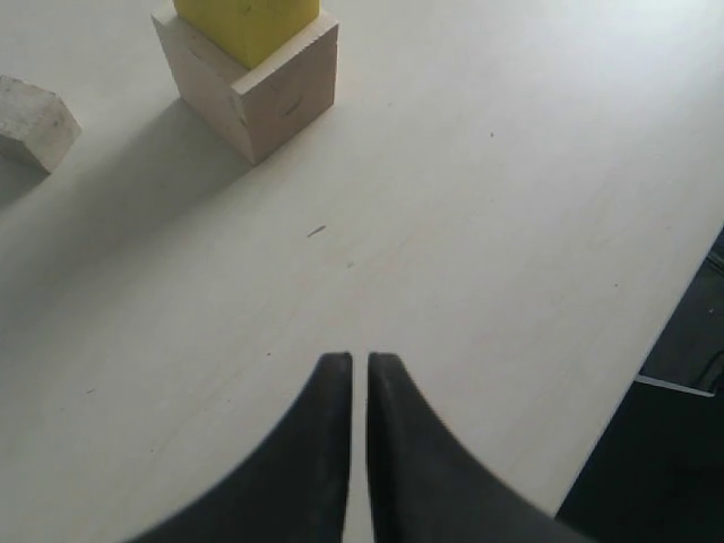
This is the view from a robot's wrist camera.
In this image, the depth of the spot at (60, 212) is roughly 36.3 cm.
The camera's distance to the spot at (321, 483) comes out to 7.0 cm.
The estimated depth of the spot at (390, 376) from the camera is 10.4 cm.
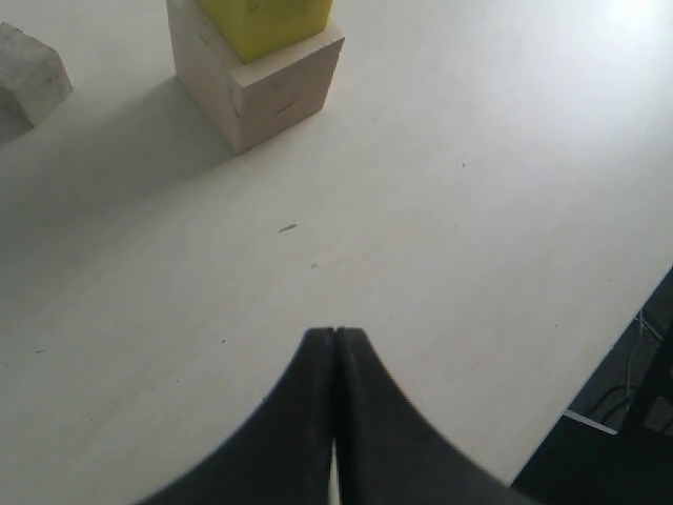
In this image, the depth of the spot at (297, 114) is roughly 37.6 cm.
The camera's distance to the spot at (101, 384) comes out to 30.2 cm.
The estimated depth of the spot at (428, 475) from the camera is 6.4 cm.
